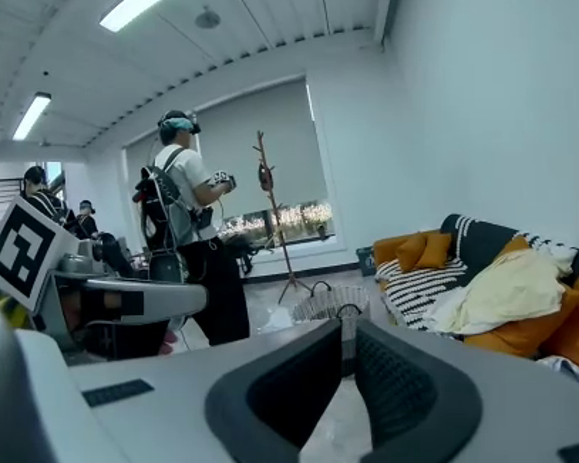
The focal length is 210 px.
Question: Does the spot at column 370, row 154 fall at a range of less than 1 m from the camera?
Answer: no

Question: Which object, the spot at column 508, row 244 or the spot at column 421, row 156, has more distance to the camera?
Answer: The spot at column 421, row 156 sits farther back.

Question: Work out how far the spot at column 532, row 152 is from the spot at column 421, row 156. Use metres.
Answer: Roughly 1.37 m in a straight line.

